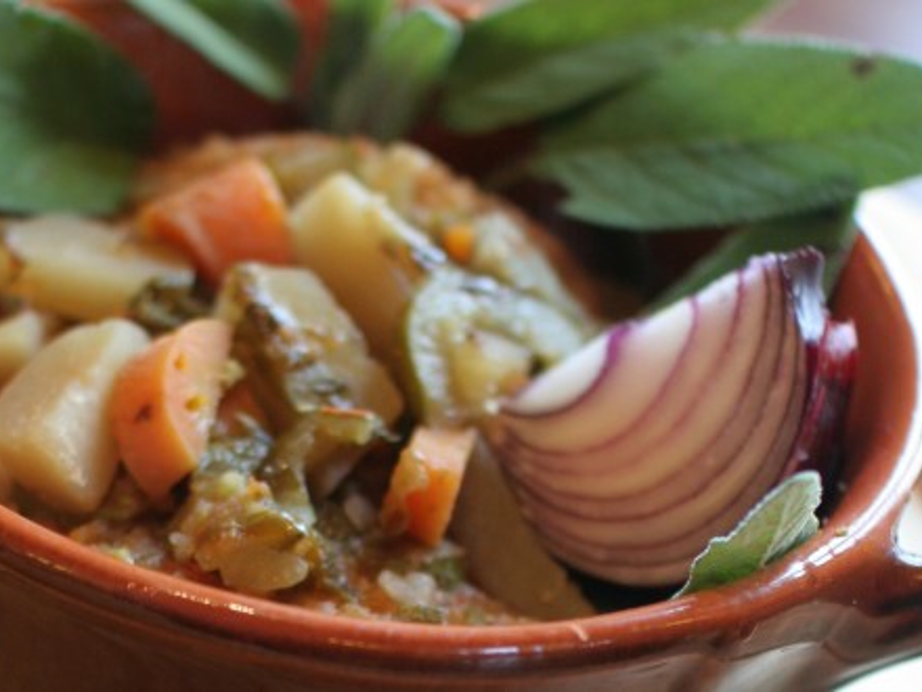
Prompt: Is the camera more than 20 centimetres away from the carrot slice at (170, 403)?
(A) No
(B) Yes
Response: B

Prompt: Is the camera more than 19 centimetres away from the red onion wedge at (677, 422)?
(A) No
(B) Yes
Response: B

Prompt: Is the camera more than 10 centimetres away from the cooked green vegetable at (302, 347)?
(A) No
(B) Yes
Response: B

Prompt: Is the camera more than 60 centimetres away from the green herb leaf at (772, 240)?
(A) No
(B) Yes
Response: A

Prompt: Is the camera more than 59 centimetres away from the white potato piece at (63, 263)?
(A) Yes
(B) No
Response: B

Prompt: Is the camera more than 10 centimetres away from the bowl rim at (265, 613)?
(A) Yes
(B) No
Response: A

